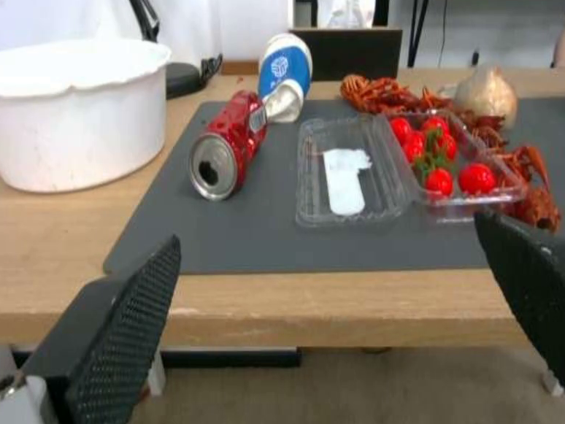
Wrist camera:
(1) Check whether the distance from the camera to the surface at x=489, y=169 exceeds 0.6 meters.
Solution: no
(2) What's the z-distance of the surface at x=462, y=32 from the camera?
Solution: In this image, the depth of the surface at x=462, y=32 is roughly 273.0 centimeters.
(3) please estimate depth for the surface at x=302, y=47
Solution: From the viewpoint of this photo, the surface at x=302, y=47 is 58.0 centimeters away.
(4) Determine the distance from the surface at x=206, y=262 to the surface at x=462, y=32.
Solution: The actual distance between the surface at x=206, y=262 and the surface at x=462, y=32 is close to 304.9 centimeters.
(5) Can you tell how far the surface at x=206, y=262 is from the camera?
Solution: The z-distance from the camera to the surface at x=206, y=262 is 29.8 centimeters.
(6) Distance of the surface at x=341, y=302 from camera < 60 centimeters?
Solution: yes
